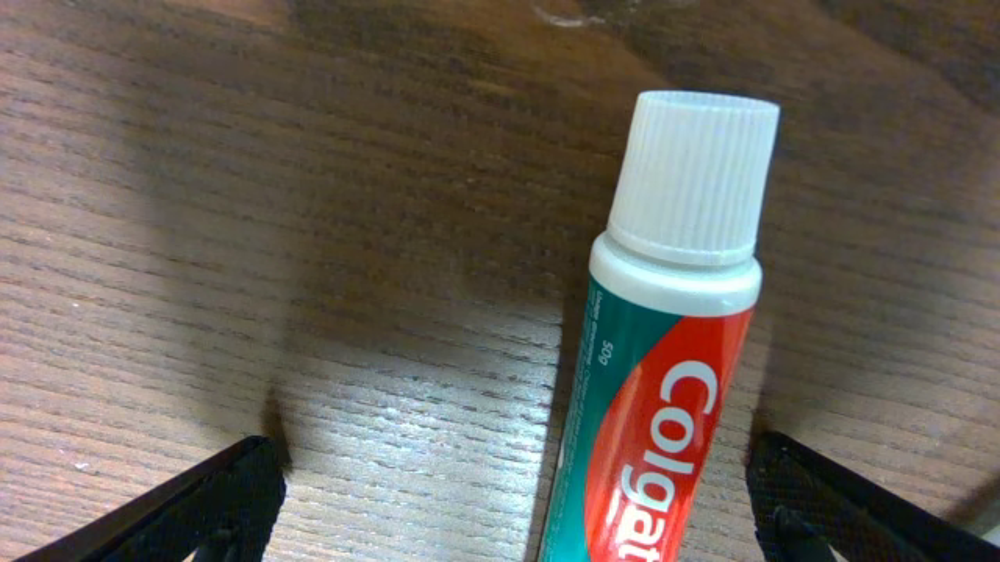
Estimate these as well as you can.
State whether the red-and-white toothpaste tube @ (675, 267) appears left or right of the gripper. Looks like right.
